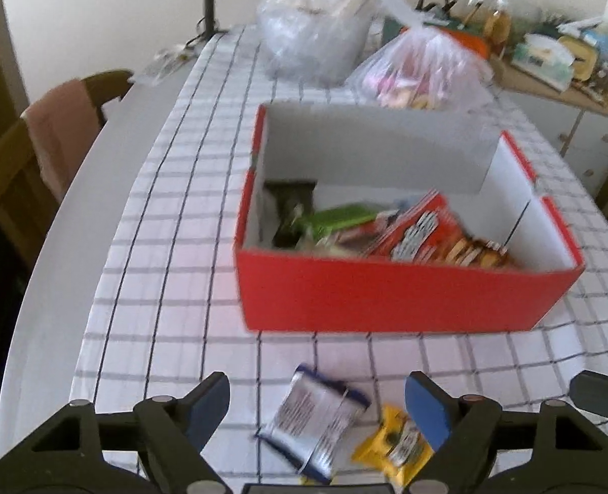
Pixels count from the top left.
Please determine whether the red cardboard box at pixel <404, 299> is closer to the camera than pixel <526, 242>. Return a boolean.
True

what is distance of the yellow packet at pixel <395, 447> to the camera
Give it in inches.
9.1 inches

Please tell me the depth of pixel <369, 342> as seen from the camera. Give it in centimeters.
31.1 centimeters

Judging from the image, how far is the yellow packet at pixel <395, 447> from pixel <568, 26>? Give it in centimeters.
121.3 centimeters

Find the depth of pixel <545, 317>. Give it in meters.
0.332 meters

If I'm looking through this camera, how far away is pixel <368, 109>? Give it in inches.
14.8 inches

